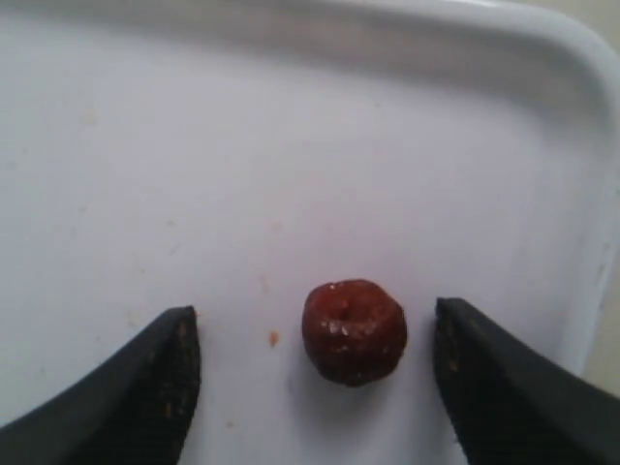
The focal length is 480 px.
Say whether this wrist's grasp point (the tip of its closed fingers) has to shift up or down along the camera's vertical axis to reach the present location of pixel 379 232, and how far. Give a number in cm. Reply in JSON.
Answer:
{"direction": "up", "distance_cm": 2.6}

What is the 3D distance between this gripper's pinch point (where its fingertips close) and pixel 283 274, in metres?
0.018

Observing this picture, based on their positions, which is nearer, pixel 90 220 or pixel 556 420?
pixel 556 420

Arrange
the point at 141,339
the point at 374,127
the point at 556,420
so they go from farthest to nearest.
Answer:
1. the point at 374,127
2. the point at 141,339
3. the point at 556,420

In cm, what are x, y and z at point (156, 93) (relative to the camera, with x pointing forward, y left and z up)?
(12.1, 3.8, 2.9)

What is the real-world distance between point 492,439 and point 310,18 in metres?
0.096

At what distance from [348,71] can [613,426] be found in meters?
0.088

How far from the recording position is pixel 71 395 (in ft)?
0.259

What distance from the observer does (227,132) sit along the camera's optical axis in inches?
4.75

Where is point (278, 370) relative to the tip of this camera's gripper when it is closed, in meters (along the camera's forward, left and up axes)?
(0.008, 0.010, -0.011)

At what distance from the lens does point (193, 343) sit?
11.6cm

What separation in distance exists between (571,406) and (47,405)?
0.080 m

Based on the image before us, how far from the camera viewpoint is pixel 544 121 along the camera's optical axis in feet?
0.377

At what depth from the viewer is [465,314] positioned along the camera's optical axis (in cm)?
10.5

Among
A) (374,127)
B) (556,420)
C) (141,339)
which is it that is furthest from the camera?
(374,127)

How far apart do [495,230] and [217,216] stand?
0.070 m

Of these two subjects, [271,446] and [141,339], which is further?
[271,446]

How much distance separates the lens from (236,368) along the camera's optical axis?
12.9 centimetres

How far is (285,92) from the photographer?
0.118m

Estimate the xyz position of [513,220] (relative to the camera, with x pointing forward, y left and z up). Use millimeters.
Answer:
(119, -51, -2)

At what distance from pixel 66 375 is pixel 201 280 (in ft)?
0.153

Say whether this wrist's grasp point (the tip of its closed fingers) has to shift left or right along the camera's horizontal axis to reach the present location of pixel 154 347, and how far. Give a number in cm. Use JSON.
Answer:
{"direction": "left", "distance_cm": 3.2}

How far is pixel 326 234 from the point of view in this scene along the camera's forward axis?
122 mm

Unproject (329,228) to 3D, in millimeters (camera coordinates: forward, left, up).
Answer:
(122, -6, -5)

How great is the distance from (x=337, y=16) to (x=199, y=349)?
3.49 inches

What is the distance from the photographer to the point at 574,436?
6.2cm

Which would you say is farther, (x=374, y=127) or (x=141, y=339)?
(x=374, y=127)
